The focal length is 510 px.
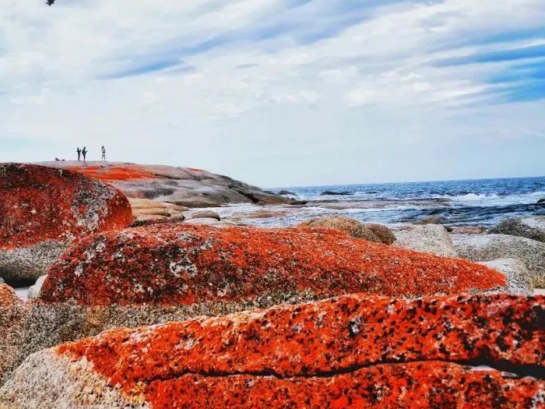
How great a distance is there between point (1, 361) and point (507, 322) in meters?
4.85

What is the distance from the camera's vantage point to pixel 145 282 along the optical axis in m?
4.32

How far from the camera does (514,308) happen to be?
2003 mm

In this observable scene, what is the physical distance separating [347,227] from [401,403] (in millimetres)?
9928

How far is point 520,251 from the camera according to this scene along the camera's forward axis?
411 inches

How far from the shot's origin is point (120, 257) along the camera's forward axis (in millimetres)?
4428

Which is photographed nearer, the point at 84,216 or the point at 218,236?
the point at 218,236

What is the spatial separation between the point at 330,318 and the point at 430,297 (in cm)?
46

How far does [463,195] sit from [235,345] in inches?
2699

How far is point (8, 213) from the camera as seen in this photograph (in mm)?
8813

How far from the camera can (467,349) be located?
2002mm

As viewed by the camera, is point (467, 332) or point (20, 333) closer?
point (467, 332)

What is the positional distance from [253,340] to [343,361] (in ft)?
1.67

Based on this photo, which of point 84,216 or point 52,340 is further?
point 84,216

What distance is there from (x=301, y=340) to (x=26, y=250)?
299 inches

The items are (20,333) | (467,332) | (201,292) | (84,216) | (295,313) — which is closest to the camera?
(467,332)

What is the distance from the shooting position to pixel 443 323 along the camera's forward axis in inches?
83.2

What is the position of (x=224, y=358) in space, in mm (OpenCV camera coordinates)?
(-240, 774, 2520)

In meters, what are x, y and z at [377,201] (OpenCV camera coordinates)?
(10.71, -0.22, 54.40)

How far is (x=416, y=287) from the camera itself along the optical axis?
4.80 meters

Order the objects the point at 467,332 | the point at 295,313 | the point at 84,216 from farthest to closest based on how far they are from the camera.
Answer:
the point at 84,216, the point at 295,313, the point at 467,332

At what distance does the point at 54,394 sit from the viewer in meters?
3.02

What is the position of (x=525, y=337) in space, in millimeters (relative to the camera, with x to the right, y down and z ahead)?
(914, 487, 1919)
